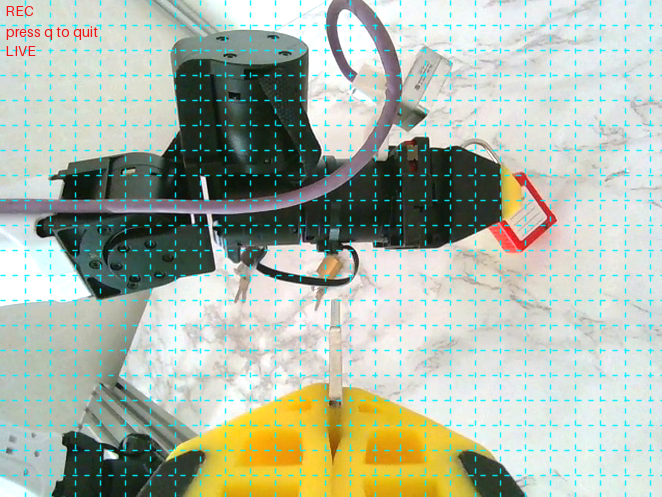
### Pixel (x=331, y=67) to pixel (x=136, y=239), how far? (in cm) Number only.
49.5

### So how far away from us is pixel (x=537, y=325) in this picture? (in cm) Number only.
28.4

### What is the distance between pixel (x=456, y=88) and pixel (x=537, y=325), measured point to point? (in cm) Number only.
25.9

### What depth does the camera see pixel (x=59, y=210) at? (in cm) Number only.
19.3

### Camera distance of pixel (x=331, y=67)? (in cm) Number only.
60.5

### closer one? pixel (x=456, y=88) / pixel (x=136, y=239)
pixel (x=136, y=239)

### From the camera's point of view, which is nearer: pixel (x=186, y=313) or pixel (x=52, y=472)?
pixel (x=52, y=472)

